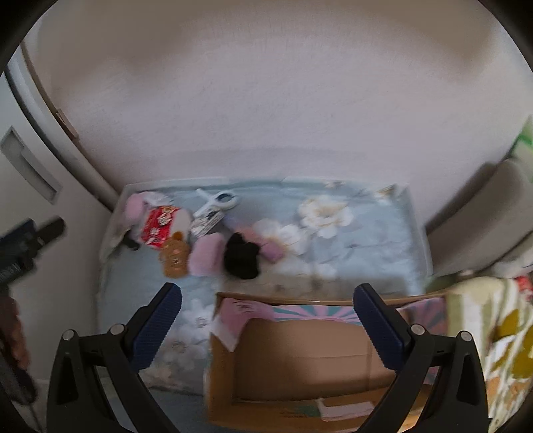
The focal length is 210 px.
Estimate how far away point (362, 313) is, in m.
0.09
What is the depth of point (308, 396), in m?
0.22
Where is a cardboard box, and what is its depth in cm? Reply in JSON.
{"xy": [267, 385], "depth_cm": 24.1}
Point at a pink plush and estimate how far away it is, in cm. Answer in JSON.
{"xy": [206, 257], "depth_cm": 31.5}
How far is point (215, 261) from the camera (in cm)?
31.6
